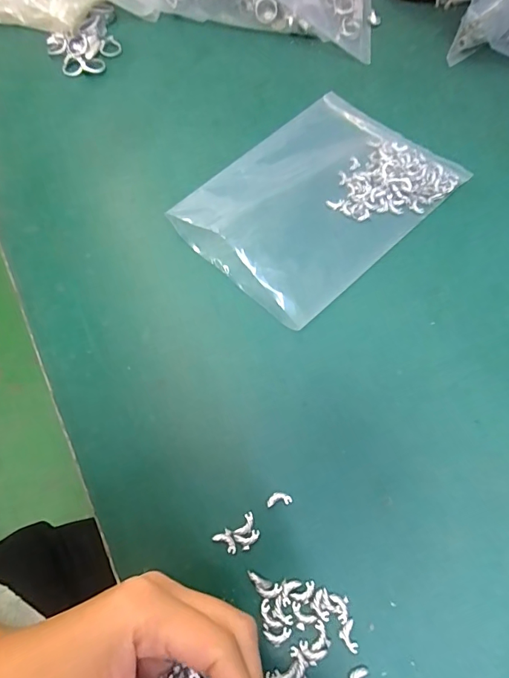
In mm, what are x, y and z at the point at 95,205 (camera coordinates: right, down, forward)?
(-129, -108, 343)

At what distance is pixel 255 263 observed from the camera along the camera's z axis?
0.276 meters

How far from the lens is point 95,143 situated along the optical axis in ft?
1.214

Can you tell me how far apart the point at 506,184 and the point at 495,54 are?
0.148m

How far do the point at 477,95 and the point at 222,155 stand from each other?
0.232 metres

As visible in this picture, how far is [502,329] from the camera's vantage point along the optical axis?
288 mm

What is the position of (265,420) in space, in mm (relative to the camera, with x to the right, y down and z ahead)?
(7, 52, 269)

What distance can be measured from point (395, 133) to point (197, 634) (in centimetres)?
36.9

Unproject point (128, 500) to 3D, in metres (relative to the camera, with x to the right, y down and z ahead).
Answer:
(-0.076, 0.097, 0.253)

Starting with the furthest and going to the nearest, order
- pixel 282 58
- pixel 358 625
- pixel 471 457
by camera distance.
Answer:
pixel 282 58, pixel 471 457, pixel 358 625

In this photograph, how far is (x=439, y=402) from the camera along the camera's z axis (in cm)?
27.0

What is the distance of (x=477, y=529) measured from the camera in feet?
0.787

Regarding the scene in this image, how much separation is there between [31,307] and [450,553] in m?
0.314

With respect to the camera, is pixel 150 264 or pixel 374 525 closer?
pixel 374 525

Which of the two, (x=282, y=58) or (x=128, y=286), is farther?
(x=282, y=58)

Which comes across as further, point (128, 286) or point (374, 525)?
point (128, 286)

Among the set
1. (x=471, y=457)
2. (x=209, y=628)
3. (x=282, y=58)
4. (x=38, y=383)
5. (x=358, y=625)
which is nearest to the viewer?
(x=209, y=628)

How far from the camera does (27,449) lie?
1.008 metres

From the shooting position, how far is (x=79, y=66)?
1.321ft

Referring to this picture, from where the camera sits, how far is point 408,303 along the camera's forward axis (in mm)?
295

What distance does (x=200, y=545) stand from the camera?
0.790 feet

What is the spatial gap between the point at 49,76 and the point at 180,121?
15.0cm

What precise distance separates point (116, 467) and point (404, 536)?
175mm
